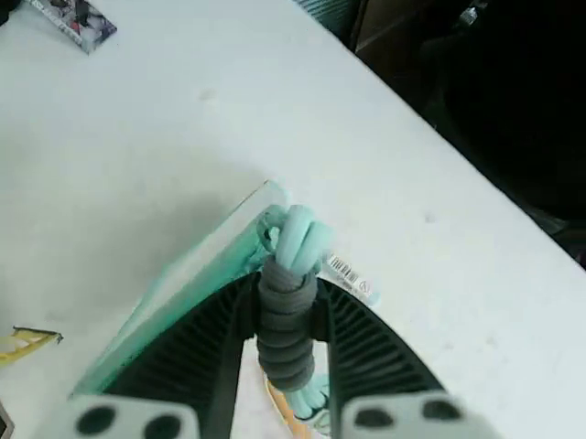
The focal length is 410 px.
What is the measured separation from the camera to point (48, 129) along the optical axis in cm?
38.7

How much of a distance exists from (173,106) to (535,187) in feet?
1.940

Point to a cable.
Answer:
(291, 240)

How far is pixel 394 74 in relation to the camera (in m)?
1.333

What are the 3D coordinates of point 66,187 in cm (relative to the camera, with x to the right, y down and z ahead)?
(-21.0, -2.8, 36.8)

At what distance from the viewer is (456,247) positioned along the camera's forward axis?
0.431 meters

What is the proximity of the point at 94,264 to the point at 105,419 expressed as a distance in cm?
30.9

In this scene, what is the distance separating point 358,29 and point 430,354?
0.903 m

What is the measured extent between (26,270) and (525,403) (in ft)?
1.465

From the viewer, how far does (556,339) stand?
0.411 m

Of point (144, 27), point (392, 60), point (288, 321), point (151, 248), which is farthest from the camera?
point (392, 60)

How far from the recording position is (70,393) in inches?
11.90

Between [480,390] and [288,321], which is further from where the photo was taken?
[480,390]

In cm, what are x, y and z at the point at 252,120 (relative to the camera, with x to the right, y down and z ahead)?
(-5.4, -10.7, 44.3)

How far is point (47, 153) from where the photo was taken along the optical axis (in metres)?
0.377

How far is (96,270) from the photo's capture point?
346 millimetres

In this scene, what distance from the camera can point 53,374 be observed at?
30.8 centimetres

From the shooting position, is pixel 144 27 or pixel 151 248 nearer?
pixel 151 248
